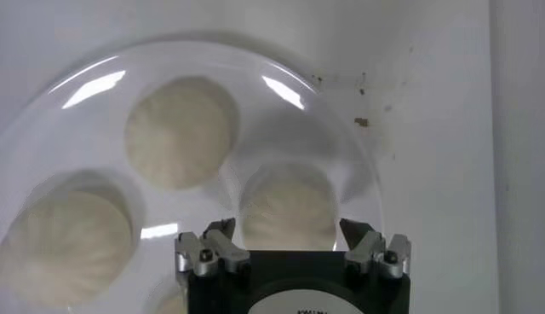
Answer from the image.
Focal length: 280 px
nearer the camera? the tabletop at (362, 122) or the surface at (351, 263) The surface at (351, 263).
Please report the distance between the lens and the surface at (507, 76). Approx. 30.1 cm.
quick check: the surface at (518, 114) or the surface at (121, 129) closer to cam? The surface at (121, 129).
